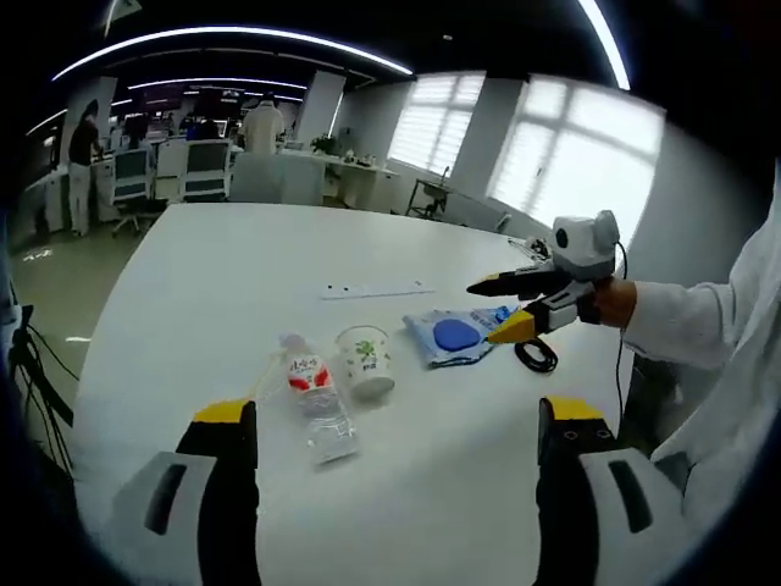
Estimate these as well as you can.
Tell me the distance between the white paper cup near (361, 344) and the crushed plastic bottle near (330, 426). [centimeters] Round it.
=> 12
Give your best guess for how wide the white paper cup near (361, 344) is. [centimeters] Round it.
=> 6
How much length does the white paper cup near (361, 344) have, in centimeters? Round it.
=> 10
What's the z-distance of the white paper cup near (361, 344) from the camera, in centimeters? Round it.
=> 32
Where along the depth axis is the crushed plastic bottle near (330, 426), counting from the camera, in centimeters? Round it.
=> 22
